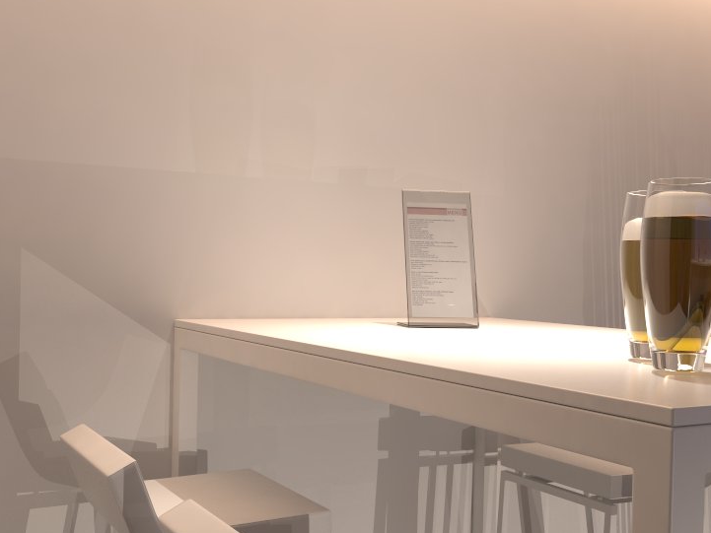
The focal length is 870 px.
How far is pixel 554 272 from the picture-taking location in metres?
2.80

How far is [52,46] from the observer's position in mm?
2009

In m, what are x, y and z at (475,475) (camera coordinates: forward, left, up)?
(2.63, -0.36, -0.63)

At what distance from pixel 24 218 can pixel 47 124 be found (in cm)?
22

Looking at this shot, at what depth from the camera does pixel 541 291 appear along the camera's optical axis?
2770mm

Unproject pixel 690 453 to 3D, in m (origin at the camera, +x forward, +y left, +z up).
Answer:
(0.88, -0.33, -0.19)

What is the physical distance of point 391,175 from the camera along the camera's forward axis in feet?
8.15

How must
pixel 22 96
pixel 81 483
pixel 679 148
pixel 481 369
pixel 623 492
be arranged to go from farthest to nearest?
pixel 679 148, pixel 623 492, pixel 22 96, pixel 81 483, pixel 481 369

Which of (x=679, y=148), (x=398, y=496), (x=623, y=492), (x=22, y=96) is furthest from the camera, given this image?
(x=679, y=148)

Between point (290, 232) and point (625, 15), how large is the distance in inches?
56.5

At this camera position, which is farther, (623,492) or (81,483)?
(623,492)

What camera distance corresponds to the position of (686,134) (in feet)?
10.2

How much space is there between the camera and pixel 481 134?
8.68 ft

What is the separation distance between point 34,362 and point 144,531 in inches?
25.7

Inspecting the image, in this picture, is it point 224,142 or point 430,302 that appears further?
point 224,142

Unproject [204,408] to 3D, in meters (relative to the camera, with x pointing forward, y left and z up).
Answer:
(2.20, 0.38, -0.36)

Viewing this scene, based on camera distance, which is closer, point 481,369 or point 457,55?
point 481,369

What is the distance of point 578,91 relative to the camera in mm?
2840

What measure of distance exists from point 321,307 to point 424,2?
3.05 feet

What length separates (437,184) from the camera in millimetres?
2564

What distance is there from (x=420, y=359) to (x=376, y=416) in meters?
1.20

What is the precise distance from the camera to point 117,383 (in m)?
2.09

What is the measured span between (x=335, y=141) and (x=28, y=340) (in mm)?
960
